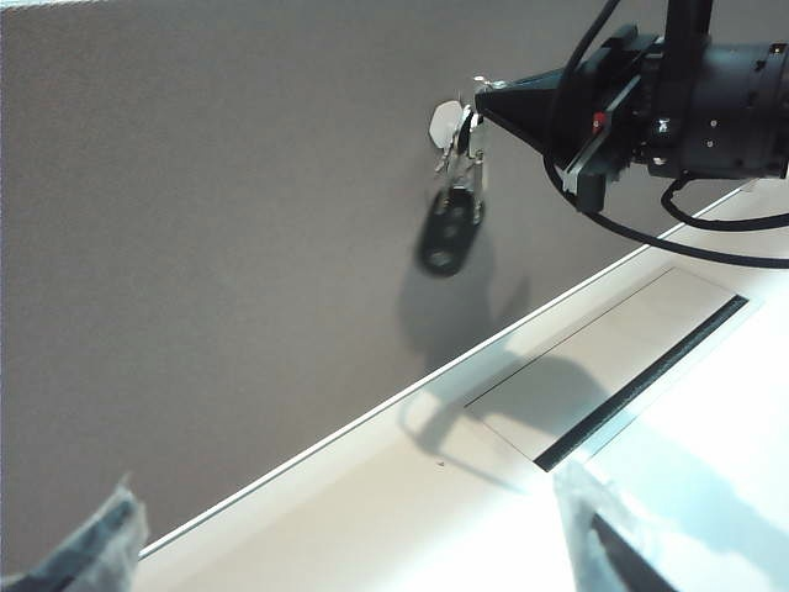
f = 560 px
Q: From the tips of the fingers, how far is it to the hook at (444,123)?
A: 323 mm.
Q: how much further does the gripper need to advance to be level with the keys
A: 340 mm.
Q: How far do the fingertips need to slide left or right to match up with the keys?
A: Right 43 mm.
